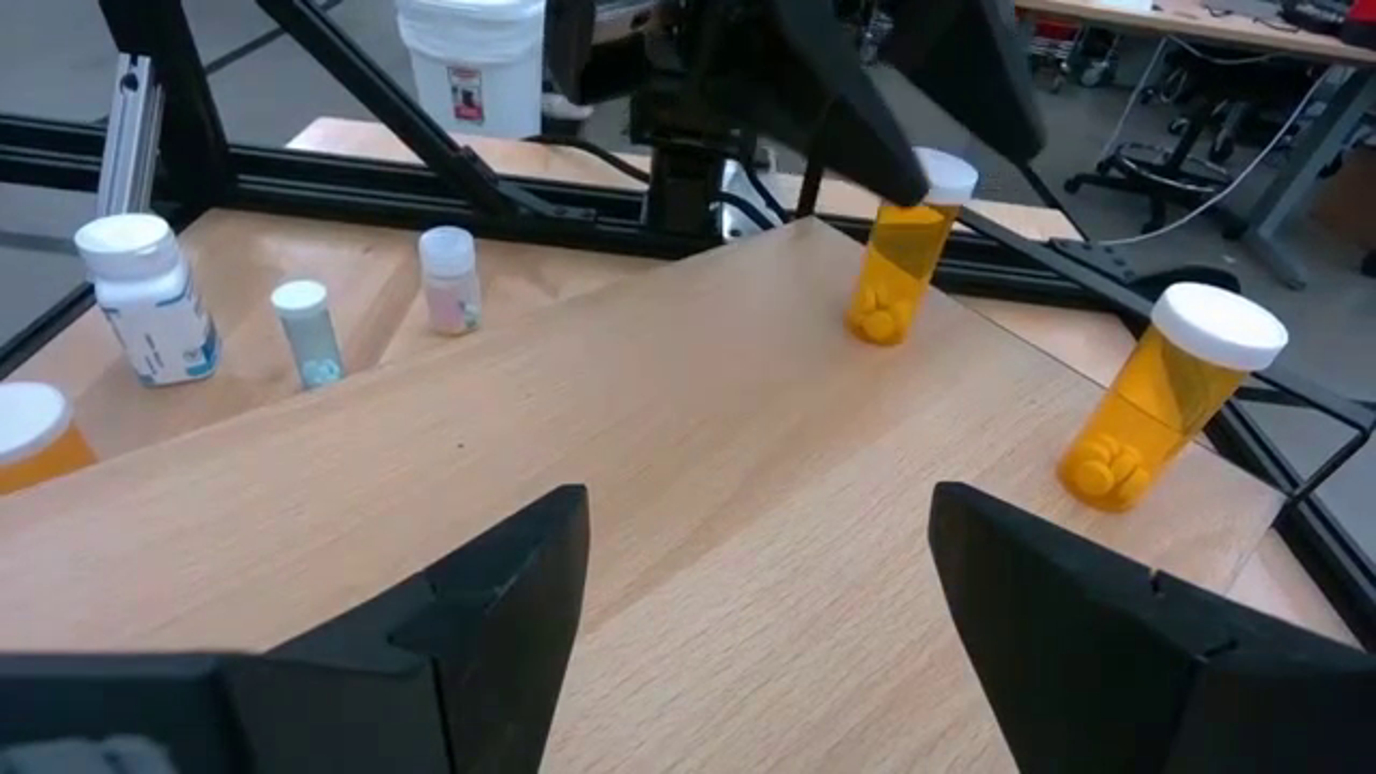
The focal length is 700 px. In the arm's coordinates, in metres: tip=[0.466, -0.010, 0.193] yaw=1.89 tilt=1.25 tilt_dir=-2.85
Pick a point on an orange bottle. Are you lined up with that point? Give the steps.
Orange bottle: pixel (22, 431)
Going straight down, the gripper lands at: (714, 683)
Offset right in the image ≈ -0.262 m
Offset up in the image ≈ 0.123 m
Image right, in the arm's axes = (cos(yaw), sin(yaw)) = (cos(1.89), sin(1.89)) = (-0.314, 0.949)
Image up, in the arm's axes = (-sin(yaw), cos(yaw)) = (-0.949, -0.314)
Move = offset right · image right + offset up · image up = -0.262 · (-0.314, 0.949) + 0.123 · (-0.949, -0.314) = (-0.034, -0.287) m
New position = tip + move = (0.466, -0.010) + (-0.034, -0.287) = (0.432, -0.297) m
Distance to move = √((-0.034)² + (-0.287)²) = 0.289 m
Lined up (within 0.02 m)? 0.289 ≥ 0.02, so no
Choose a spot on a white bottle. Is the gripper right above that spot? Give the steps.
White bottle: pixel (140, 302)
Going straight down, the gripper lands at: (714, 683)
Offset right in the image ≈ -0.280 m
Offset up in the image ≈ 0.223 m
Image right, in the arm's axes = (cos(yaw), sin(yaw)) = (cos(1.89), sin(1.89)) = (-0.314, 0.949)
Image up, in the arm's axes = (-sin(yaw), cos(yaw)) = (-0.949, -0.314)
Move = offset right · image right + offset up · image up = -0.280 · (-0.314, 0.949) + 0.223 · (-0.949, -0.314) = (-0.124, -0.336) m
New position = tip + move = (0.466, -0.010) + (-0.124, -0.336) = (0.342, -0.346) m
Distance to move = √((-0.124)² + (-0.336)²) = 0.358 m
Lined up (within 0.02 m)? 0.358 ≥ 0.02, so no
